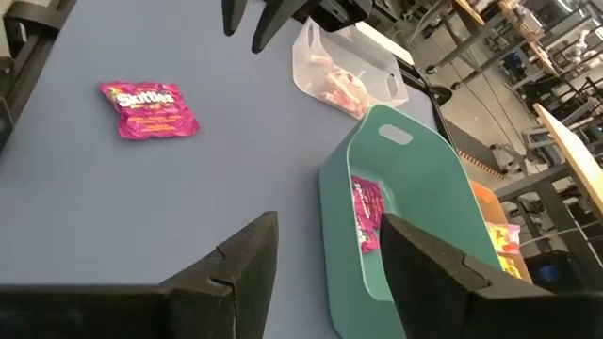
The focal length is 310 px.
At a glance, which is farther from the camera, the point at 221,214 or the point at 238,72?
the point at 238,72

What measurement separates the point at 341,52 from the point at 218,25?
0.277 m

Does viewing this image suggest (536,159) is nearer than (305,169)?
No

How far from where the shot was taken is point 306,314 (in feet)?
1.016

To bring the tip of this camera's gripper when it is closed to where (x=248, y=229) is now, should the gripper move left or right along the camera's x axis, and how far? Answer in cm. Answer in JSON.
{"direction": "left", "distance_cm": 2.7}

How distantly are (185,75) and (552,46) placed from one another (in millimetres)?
5895

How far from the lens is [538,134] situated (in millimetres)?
3395

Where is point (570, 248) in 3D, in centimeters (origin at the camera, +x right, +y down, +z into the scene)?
(185.0, 53.7, 210.3)

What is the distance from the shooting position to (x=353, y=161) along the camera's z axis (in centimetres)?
45.1

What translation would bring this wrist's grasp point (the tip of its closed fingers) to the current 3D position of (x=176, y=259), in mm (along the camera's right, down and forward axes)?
(-121, 59, 155)

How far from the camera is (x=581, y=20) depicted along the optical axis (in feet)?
13.622

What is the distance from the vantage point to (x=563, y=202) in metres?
2.309

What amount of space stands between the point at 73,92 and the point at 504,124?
4.968 meters

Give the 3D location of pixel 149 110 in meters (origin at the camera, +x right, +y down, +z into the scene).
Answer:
(-0.156, -0.061, 0.307)

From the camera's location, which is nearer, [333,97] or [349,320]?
[349,320]

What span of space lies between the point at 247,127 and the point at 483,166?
134.02 inches

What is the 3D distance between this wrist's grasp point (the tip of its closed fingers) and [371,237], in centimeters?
32.0

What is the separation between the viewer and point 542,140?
336.0 cm

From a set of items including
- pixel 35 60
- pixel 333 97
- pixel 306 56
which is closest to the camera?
pixel 35 60

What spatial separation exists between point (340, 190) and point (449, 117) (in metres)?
3.342

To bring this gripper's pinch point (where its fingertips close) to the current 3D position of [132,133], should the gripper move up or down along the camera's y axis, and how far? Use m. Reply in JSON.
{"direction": "up", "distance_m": 0.054}

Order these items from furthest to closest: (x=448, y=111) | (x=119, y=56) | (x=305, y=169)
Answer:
(x=448, y=111) > (x=305, y=169) > (x=119, y=56)

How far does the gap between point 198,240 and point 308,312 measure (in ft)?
0.438

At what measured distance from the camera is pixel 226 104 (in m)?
0.385

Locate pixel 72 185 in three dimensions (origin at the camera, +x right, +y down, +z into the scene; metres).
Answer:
(-0.188, 0.012, 0.245)

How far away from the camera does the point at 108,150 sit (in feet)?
0.902

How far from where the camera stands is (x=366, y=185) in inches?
18.11
